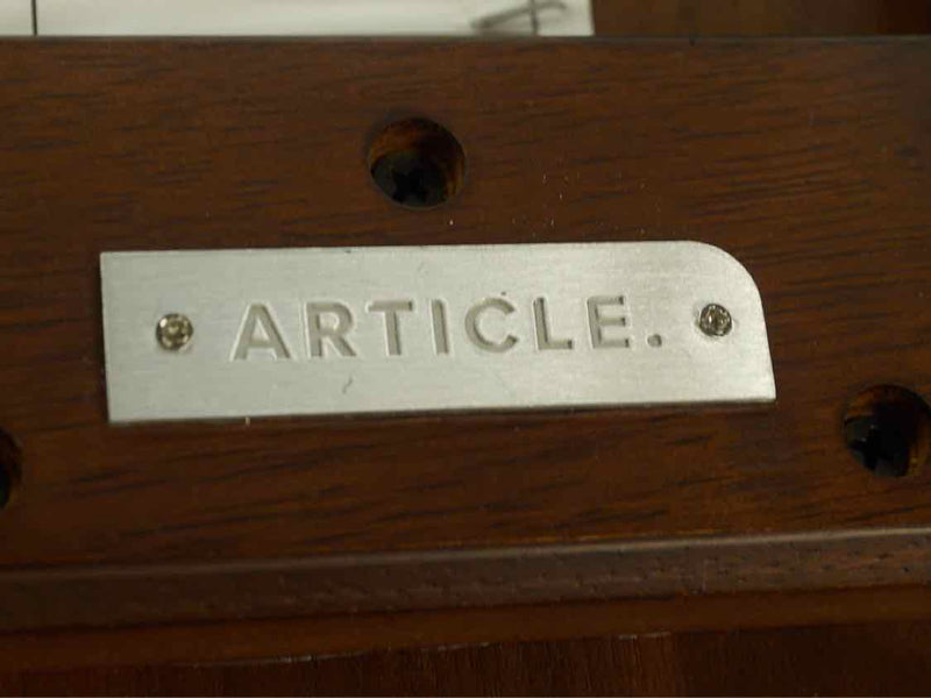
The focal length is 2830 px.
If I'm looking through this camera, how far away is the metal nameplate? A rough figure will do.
25 centimetres.
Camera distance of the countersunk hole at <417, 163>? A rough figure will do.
26 centimetres.
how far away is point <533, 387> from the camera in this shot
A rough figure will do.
25 centimetres.
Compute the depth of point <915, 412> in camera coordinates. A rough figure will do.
26 centimetres.
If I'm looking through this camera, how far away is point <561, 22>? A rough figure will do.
28 centimetres.
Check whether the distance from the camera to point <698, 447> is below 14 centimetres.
No.
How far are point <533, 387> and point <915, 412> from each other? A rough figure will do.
4 centimetres.
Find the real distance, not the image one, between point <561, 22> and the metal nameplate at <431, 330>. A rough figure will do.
5 centimetres.
